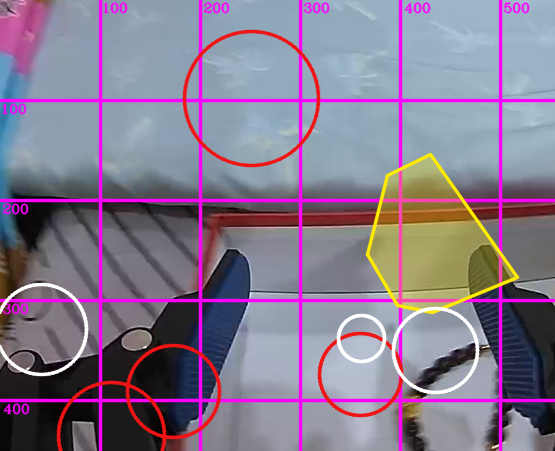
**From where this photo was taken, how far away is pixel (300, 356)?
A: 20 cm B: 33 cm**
A

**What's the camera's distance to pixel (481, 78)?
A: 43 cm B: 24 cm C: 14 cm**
B

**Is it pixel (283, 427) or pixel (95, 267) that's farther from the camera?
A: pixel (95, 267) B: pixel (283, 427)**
A

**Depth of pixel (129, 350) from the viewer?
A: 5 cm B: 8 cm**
B

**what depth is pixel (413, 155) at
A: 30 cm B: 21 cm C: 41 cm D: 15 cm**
B

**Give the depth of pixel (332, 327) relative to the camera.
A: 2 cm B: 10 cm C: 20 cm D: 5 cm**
C

